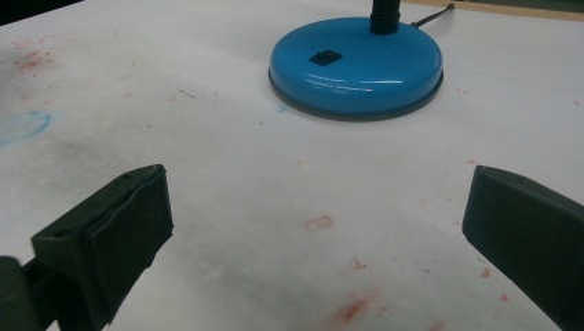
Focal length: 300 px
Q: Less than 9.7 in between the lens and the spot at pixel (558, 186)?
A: yes
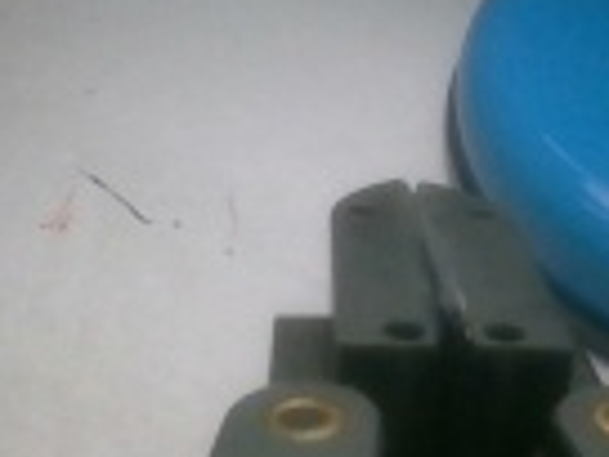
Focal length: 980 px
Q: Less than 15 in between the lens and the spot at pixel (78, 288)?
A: yes
